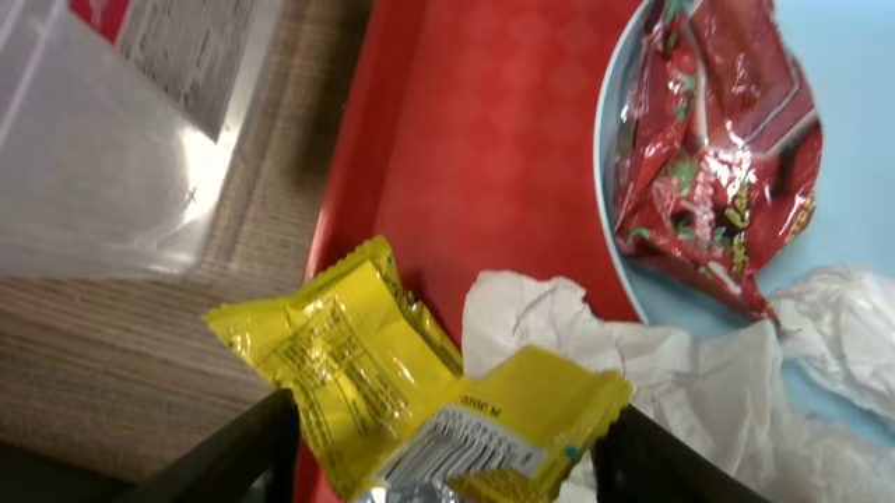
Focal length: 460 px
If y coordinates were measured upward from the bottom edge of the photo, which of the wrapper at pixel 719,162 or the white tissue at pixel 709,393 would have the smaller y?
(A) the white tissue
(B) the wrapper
A

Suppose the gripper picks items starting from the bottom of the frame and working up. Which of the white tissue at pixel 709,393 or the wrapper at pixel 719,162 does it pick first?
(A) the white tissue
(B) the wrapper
A

